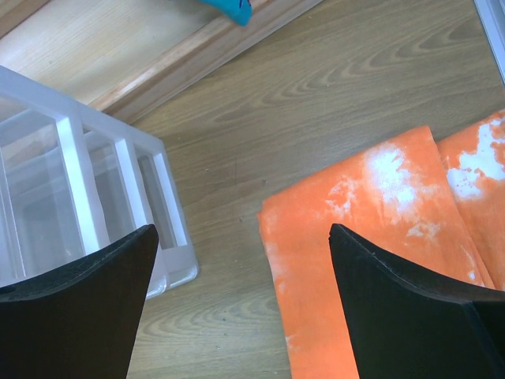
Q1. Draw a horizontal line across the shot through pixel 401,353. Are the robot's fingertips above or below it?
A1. Above.

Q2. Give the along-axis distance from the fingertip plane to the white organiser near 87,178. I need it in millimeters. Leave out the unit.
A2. 69

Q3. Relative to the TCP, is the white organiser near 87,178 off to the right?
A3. No.

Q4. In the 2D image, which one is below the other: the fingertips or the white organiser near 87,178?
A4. The fingertips.

